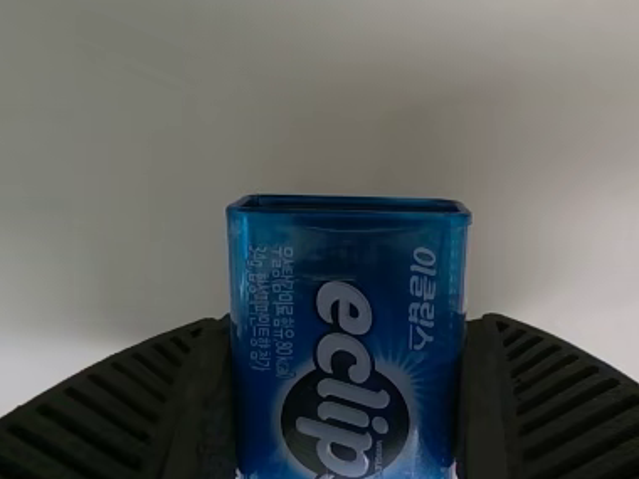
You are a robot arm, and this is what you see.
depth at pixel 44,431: 86 millimeters
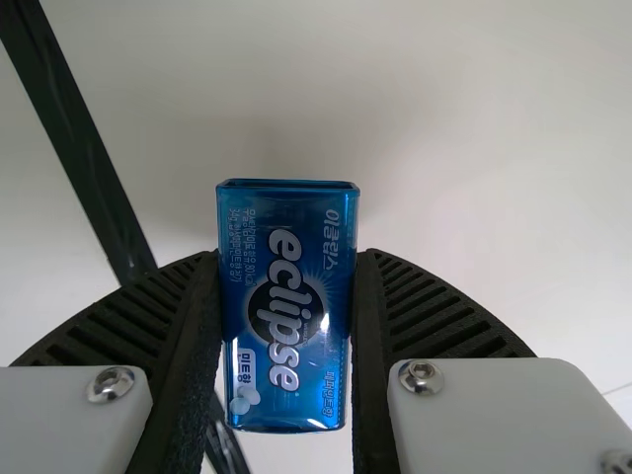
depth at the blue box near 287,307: 107 millimeters
